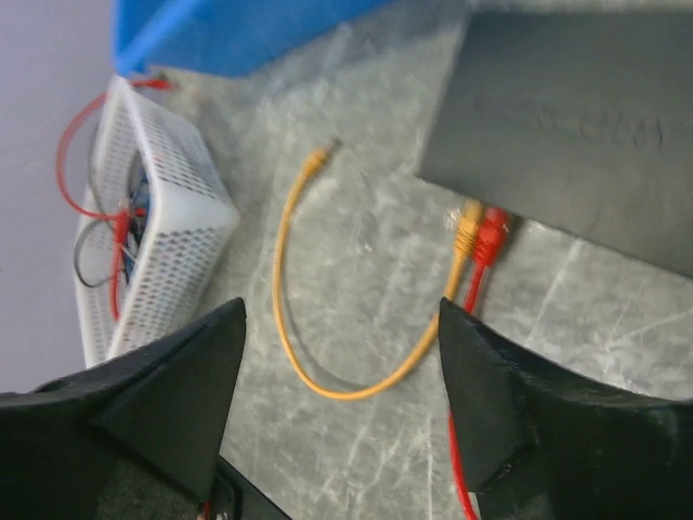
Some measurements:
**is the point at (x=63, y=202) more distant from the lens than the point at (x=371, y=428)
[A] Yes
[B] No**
A

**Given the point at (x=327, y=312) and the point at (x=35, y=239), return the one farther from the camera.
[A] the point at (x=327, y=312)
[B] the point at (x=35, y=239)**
B

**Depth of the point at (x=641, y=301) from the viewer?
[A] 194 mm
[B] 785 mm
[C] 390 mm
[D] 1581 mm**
A

